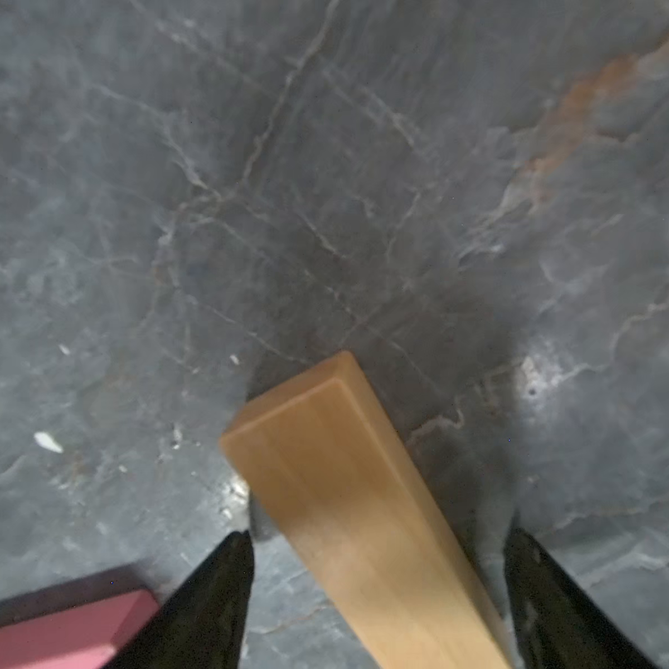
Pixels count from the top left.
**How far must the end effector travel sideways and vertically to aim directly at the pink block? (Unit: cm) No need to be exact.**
Along its own axes, the gripper should go toward the pink block by 9 cm to the left and 2 cm down.

